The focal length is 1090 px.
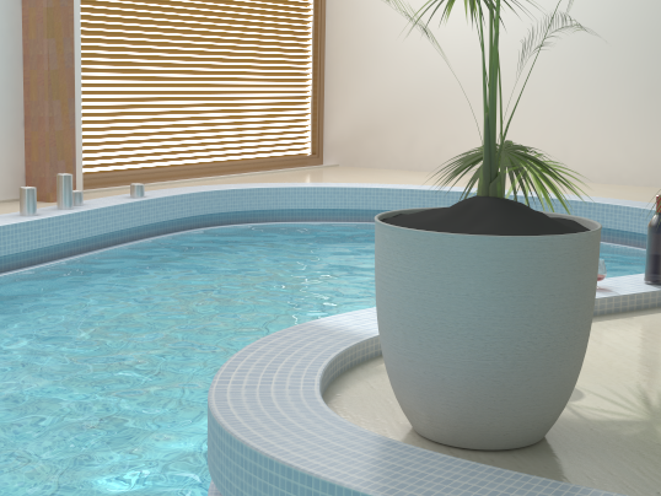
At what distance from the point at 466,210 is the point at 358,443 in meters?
0.75

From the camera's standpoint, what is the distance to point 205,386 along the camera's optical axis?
4651 mm

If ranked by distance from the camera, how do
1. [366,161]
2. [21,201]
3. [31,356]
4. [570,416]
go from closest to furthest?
[570,416]
[31,356]
[21,201]
[366,161]

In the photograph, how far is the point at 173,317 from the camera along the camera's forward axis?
596cm

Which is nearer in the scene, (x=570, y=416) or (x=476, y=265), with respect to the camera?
(x=476, y=265)

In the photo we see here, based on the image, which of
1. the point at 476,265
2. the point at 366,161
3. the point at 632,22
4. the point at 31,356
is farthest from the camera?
the point at 366,161

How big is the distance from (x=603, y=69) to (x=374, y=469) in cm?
936

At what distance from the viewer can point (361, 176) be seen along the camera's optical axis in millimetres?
11922

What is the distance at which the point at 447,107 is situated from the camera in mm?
12374

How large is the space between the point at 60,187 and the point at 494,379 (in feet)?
17.8

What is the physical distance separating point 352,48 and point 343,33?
214mm

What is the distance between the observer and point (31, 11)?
28.9 feet

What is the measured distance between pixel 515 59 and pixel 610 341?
7.80m

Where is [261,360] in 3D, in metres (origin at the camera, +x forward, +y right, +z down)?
(3.78, -0.24, 0.39)

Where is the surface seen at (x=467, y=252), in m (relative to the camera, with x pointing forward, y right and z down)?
(2.93, 0.37, 0.01)

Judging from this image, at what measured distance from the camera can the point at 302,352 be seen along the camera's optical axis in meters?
3.90

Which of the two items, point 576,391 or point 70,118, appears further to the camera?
point 70,118

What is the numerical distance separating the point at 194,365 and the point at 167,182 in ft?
19.1

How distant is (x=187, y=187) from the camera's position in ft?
31.5

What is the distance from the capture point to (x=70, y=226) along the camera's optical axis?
7.70 m

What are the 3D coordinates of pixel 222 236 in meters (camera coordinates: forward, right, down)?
(9.02, -0.89, -0.10)

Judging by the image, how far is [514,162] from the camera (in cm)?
375

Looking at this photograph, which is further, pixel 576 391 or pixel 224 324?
pixel 224 324
